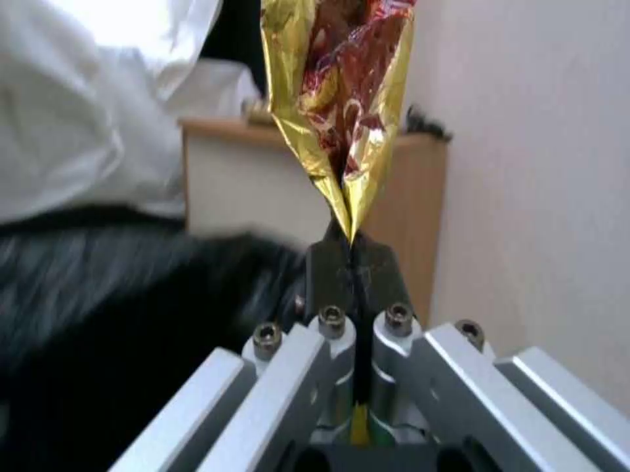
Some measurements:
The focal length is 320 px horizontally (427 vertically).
What's the camera-distance offset of the spot at column 462, row 65 beyond the spot at column 40, row 164, in centimeters? Leave out the unit. 18
Next, the distance between the spot at column 573, row 358 and the spot at column 594, row 46. Give it in centimeters. Leave out the unit. 39
Of the spot at column 227, row 188 and the spot at column 459, row 305, which one is farther from the camera? spot at column 459, row 305
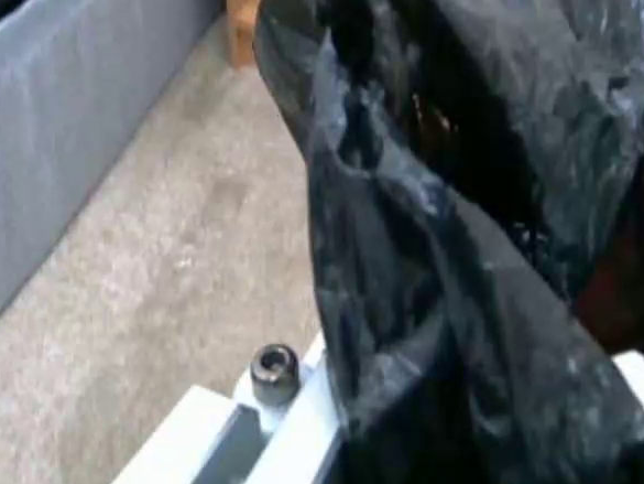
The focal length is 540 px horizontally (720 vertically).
Next, the distance between the spot at column 424, row 298 and the spot at column 44, row 61. Give it in centimeters. Leave out the unit. 60
Of the spot at column 424, row 298 and the spot at column 95, row 409, which one is farther from the camera? spot at column 95, row 409
